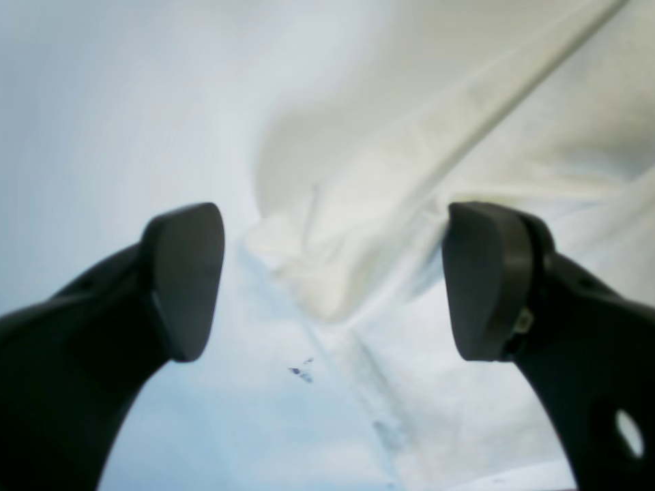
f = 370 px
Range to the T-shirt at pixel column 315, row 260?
18.1 cm.

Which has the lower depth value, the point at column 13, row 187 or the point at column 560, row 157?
The point at column 560, row 157.

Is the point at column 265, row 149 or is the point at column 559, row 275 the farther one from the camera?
The point at column 265, row 149.

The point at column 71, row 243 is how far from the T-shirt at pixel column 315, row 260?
16.9 cm.

